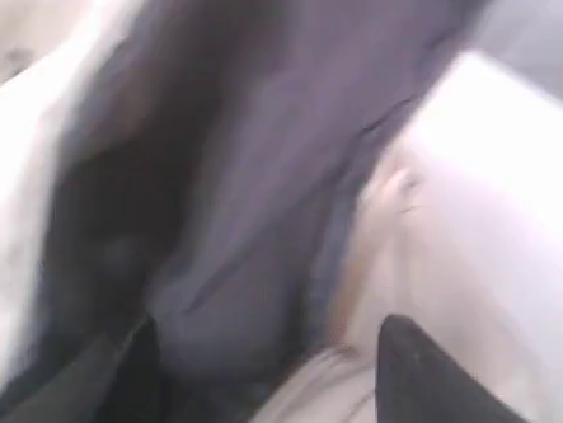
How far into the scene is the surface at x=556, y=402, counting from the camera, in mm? 362
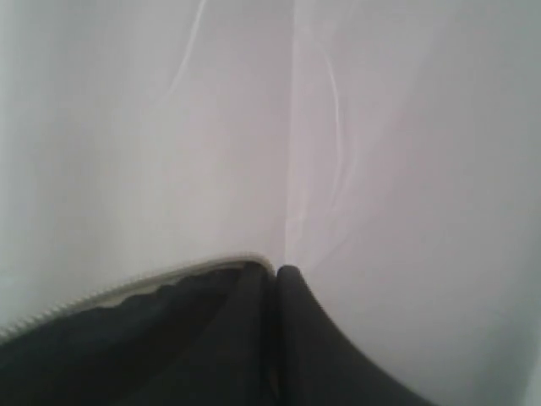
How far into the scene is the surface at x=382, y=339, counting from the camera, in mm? 366
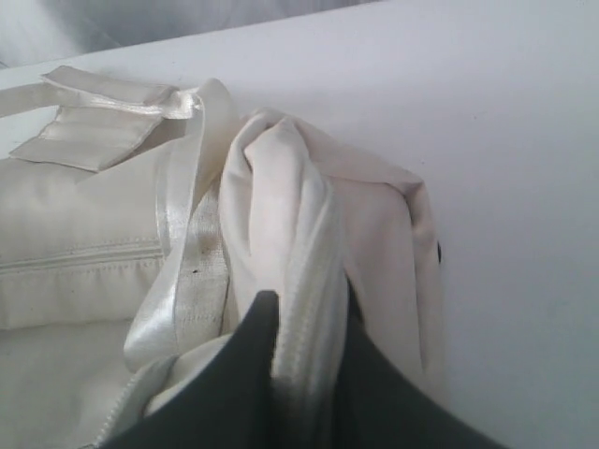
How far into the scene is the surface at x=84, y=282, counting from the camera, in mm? 261
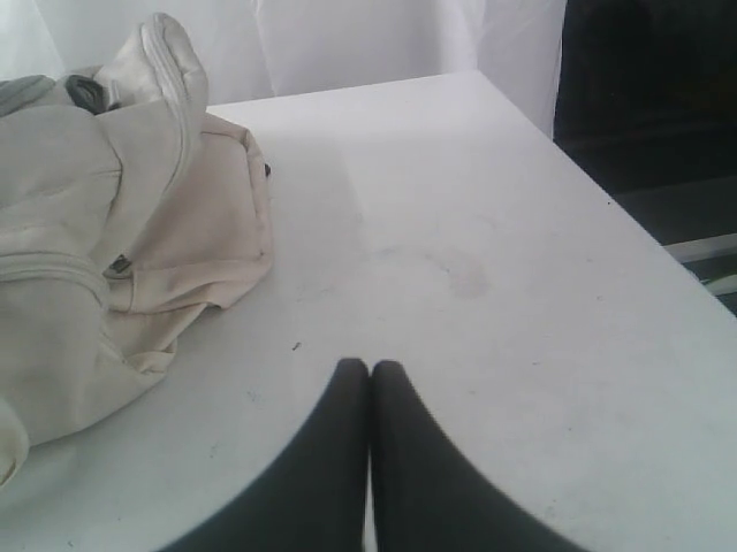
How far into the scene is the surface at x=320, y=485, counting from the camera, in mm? 72
